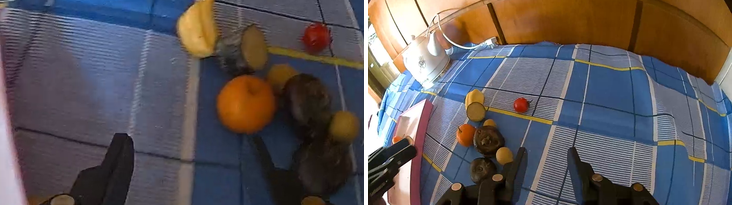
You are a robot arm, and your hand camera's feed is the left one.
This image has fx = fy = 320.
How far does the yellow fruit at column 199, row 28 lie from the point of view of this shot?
Roughly 24.8 cm from the viewpoint.
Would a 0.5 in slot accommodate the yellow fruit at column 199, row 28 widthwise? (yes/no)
No
